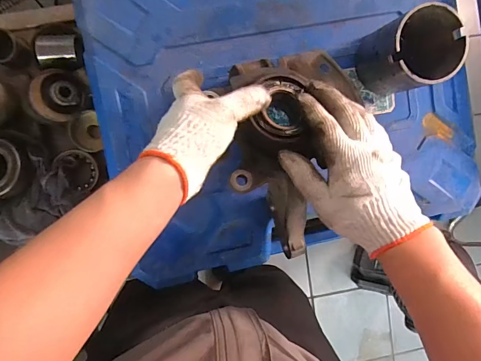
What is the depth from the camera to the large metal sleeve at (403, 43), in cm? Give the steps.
Edges: (356, 73), (466, 36)
Physical size parallel to the image plane ≈ 14.3 cm
Size in pixels = sqrt((466 - 356)^2 + (73 - 36)^2) = 116 px
Focal length ≈ 360 px
Depth = focal length * physical size / size in pixels = 360 * 14.3 / 116 = 44.4 cm
